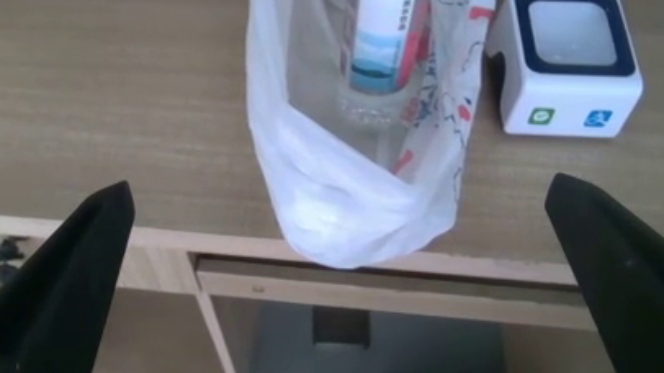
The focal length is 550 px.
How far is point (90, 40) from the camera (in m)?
0.498
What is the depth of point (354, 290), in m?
0.466
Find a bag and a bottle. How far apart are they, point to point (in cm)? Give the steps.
Bag: pixel (362, 211), depth ≈ 30.1 cm
Bottle: pixel (370, 51), depth ≈ 36.5 cm
Offset in the image plane ≈ 11.1 cm
Depth offset = 36.5 - 30.1 = 6.4 cm
Distance = √(offset in the image plane² + depth offset²) = √(11.1² + 6.4²) = 12.8 cm
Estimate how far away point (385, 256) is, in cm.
33.7
